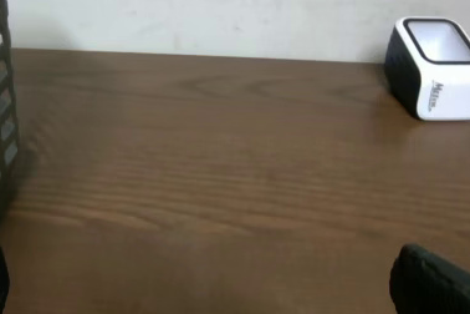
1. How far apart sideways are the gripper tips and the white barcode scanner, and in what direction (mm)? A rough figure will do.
right: 263 millimeters
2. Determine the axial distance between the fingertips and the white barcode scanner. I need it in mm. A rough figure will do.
353 millimeters
